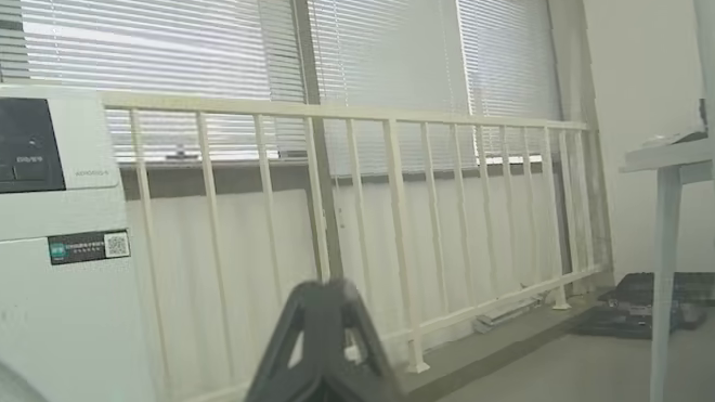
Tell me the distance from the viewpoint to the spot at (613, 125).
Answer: 2.43 m.
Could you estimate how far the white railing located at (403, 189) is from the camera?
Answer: 1.74 m.
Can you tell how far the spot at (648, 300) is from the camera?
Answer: 2.12 m.
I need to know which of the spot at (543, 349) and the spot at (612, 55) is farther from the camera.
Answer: The spot at (612, 55).
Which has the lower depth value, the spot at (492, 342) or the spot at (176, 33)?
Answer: The spot at (176, 33).
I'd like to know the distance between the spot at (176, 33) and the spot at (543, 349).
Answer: 1.71 m.
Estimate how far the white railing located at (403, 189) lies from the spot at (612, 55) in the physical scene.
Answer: 1.34 m.
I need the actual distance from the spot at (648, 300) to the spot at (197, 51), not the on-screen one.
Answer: 1.89 m.
